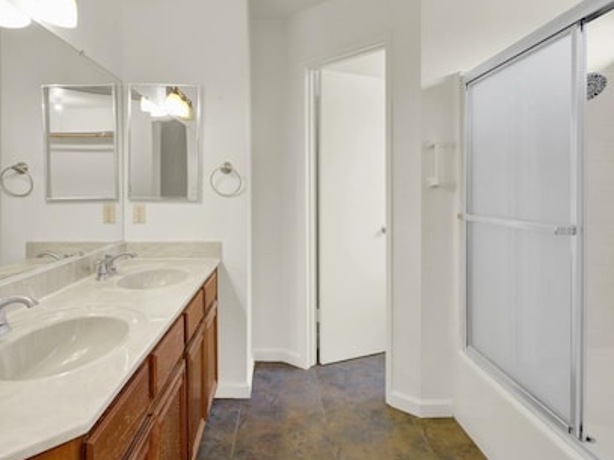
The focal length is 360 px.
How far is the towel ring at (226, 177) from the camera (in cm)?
214.1
